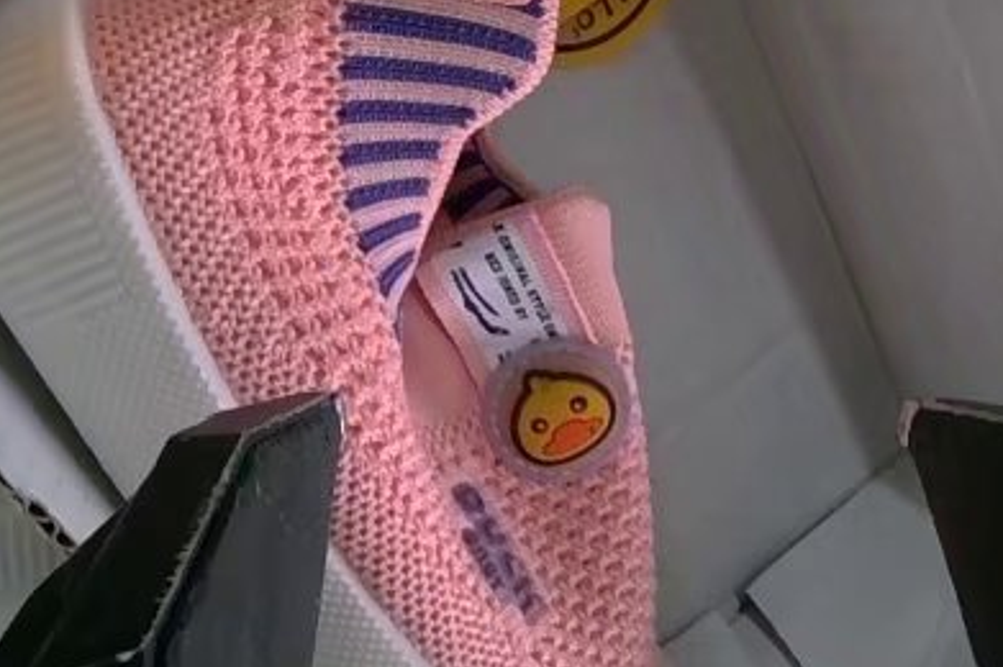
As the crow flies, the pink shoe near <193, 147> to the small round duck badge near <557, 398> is 6.5 cm.
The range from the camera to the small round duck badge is 15.1 cm.
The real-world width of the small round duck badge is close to 2.1 cm.
